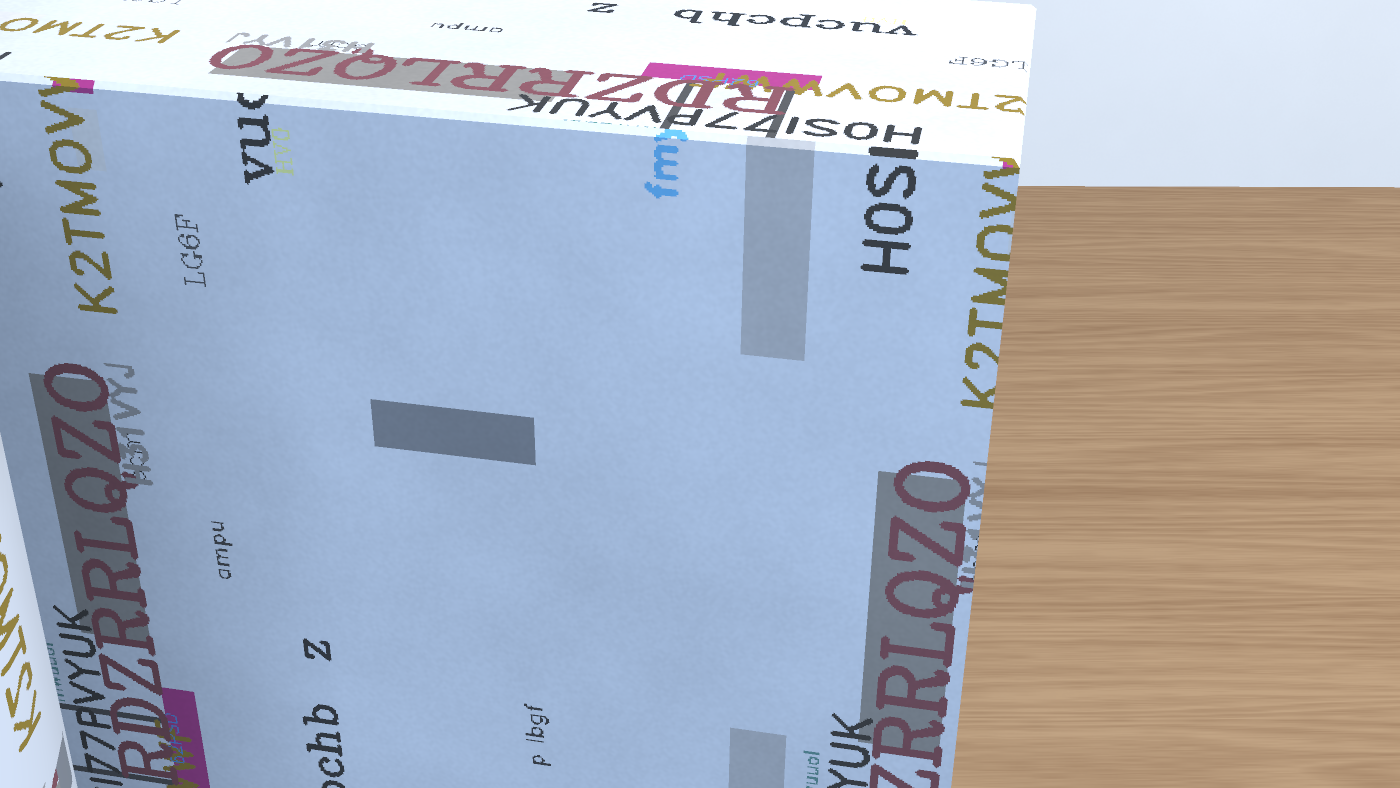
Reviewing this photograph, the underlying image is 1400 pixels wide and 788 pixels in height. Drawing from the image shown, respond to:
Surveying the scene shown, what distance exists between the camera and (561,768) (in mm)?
258

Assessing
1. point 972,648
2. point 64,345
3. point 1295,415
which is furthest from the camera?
point 1295,415

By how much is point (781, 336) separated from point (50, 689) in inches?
4.08

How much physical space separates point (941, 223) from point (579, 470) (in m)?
0.060

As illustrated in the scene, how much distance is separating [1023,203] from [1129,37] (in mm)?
170

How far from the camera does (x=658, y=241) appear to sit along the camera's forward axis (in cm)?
21.2

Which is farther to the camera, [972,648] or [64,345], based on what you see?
[972,648]

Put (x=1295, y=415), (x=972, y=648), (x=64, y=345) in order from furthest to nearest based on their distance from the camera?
(x=1295, y=415)
(x=972, y=648)
(x=64, y=345)

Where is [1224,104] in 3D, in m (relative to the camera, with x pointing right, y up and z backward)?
(0.217, 0.120, -0.724)

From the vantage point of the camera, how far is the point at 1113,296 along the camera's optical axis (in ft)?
1.699

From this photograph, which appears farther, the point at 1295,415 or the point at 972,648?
the point at 1295,415

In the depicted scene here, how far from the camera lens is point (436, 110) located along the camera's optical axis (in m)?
0.210

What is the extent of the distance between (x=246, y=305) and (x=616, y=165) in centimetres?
5.6

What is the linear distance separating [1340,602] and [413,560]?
233 millimetres

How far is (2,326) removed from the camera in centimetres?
23.8

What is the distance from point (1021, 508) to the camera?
418 mm

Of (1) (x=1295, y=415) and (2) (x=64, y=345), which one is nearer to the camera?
(2) (x=64, y=345)

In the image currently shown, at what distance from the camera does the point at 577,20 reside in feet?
0.790

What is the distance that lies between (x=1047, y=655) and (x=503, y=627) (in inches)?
6.33

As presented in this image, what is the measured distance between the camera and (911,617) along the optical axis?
0.232 metres

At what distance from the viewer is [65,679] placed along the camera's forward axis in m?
0.269

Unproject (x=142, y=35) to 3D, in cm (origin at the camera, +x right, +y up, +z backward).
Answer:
(-7.4, 4.8, -23.3)

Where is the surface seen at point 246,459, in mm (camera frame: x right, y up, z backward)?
(-63, -9, -241)
